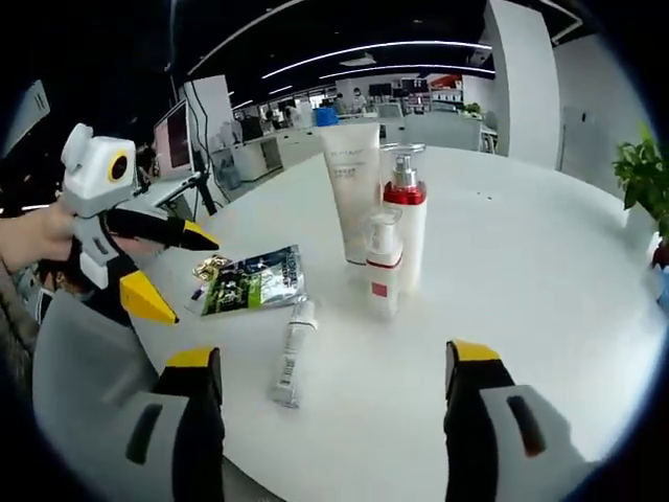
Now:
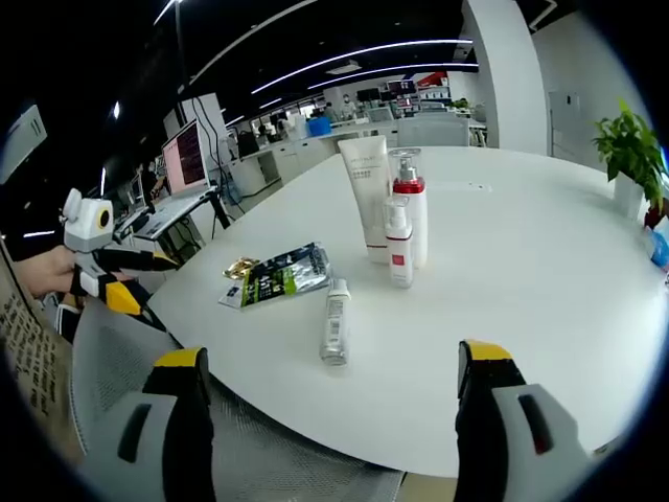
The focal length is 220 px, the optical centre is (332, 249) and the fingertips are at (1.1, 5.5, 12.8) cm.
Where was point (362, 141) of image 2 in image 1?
[348, 130]
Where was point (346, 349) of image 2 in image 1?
[299, 395]
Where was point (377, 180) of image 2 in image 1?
[364, 181]
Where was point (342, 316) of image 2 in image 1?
[301, 353]
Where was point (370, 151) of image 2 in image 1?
[357, 142]
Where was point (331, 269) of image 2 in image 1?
[304, 282]
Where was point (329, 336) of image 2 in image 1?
[281, 376]
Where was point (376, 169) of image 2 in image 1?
[363, 168]
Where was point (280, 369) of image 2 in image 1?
[230, 399]
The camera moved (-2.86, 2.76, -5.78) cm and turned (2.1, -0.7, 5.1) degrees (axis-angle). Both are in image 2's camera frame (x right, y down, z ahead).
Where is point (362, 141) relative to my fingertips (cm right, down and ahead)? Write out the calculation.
Same point in image 1: (348, 130)
Lens distortion: too large to triangulate
Depth by eye ~ 24.2 cm
Right of the camera ~ 3.6 cm
Down from the camera ~ -13.1 cm
From the fingertips = (right, down, depth) - fingertips = (3.6, -13.1, 24.2) - (1.1, 5.5, 12.8) = (2.5, -18.6, 11.4) cm
Between the fingers? no
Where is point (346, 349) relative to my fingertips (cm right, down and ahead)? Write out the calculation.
Same point in image 1: (299, 395)
Lens distortion: too large to triangulate
Depth by eye ~ 20.7 cm
Right of the camera ~ 1.4 cm
Down from the camera ~ 10.2 cm
From the fingertips = (right, down, depth) - fingertips = (1.4, 10.2, 20.7) - (1.1, 5.5, 12.8) = (0.3, 4.7, 7.9) cm
Between the fingers? no
